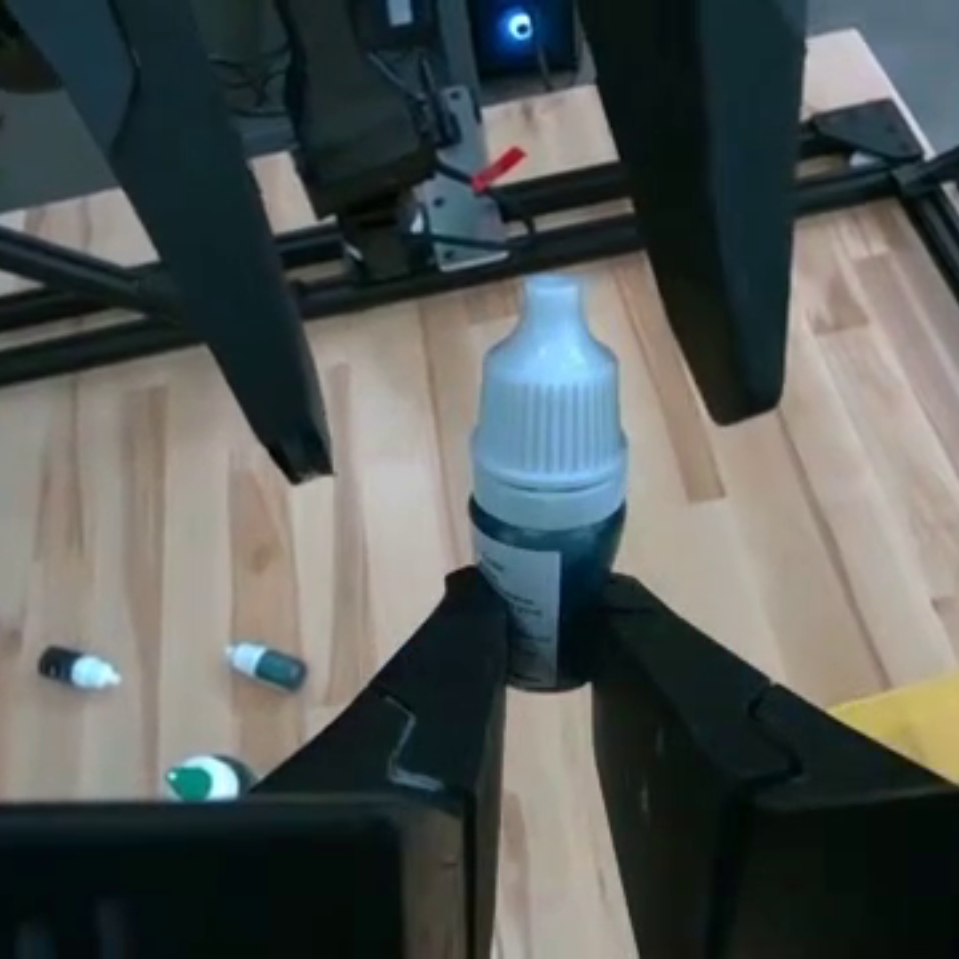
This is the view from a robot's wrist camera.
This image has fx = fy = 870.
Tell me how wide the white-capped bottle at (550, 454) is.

0.6 inches

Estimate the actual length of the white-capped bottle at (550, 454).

1.9 inches

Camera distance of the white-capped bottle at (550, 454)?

3.5 inches

